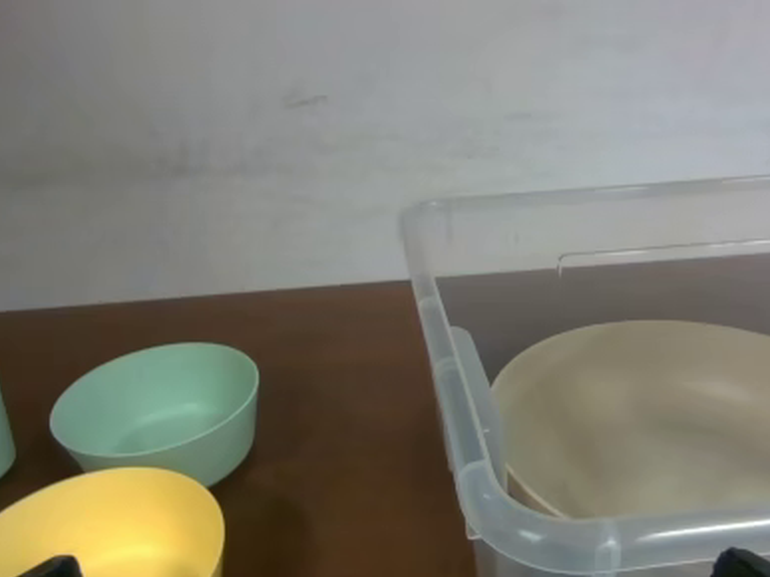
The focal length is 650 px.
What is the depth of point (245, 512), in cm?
35.4
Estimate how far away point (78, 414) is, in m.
0.378
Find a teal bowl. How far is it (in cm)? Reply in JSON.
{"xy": [158, 410], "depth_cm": 42.4}
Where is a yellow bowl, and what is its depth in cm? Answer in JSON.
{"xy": [132, 518], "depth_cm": 31.7}
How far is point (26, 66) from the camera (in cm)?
52.1
